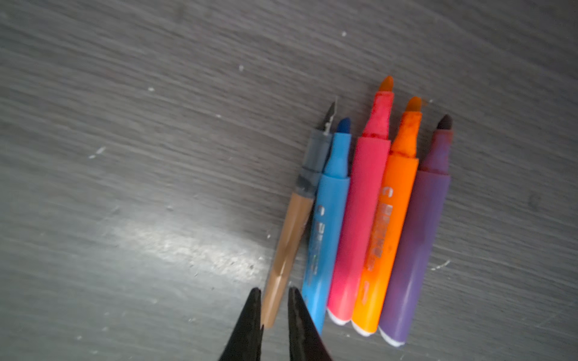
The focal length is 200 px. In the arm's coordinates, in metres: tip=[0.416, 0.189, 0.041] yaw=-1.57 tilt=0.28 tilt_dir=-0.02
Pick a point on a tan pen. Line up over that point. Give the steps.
Tan pen: at (290, 231)
Going straight down, the gripper lands at: (280, 275)
Gap right in the image ~ 0.005 m
Gap up in the image ~ 0.024 m
Image right, in the arm's axes = (cos(yaw), sin(yaw)) = (cos(-1.57), sin(-1.57)) = (0.001, -1.000)
Image up, in the arm's axes = (-sin(yaw), cos(yaw)) = (1.000, 0.001)
Move = gap right * image right + gap up * image up = 0.005 * (0.001, -1.000) + 0.024 * (1.000, 0.001) = (0.024, -0.005) m
New position = tip + move = (0.416, 0.189) + (0.024, -0.005) = (0.440, 0.184) m
Distance to move = sqrt(0.024**2 + (-0.005)**2) = 0.025 m
Already lined up (within 0.02 m)? 0.025 >= 0.02, so no
